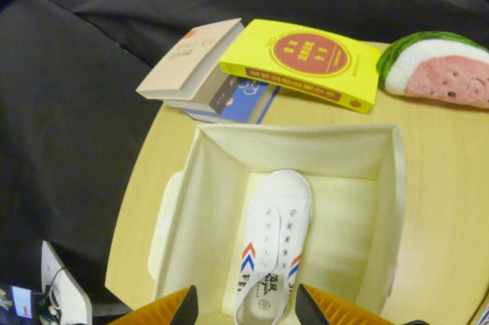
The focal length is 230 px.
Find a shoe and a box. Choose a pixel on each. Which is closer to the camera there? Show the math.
Shoe: pixel (277, 215), depth: about 26.2 cm
Box: pixel (346, 157), depth: about 21.3 cm
Compare the depths: 21.3 < 26.2
Closer to the camera: box
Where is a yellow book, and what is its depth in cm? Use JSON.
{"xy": [318, 63], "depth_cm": 29.9}
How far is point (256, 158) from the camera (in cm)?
26.6
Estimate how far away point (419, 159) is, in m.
0.27
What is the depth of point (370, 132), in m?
0.15
